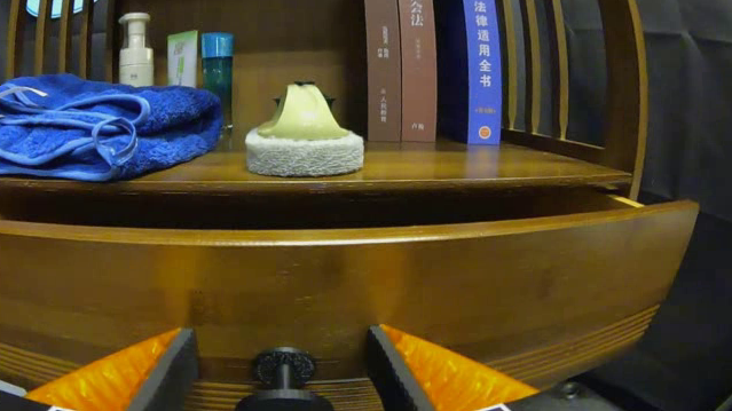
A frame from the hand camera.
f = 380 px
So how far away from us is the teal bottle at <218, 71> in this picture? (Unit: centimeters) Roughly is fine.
The teal bottle at <218, 71> sits about 38 cm away.
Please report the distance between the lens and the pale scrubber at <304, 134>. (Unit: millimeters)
The depth is 204 mm.
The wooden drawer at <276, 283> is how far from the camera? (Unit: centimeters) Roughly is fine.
I'd say 13 cm.
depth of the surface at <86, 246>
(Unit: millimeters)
Looks like 114 mm.
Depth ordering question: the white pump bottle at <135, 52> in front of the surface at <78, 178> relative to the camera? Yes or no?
no
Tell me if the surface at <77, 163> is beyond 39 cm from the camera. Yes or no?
no
